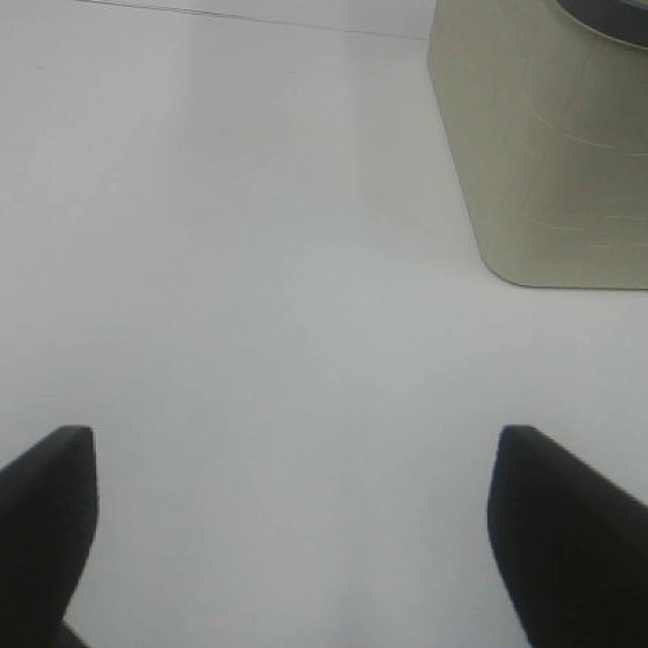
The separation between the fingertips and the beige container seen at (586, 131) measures 31.1 centimetres.
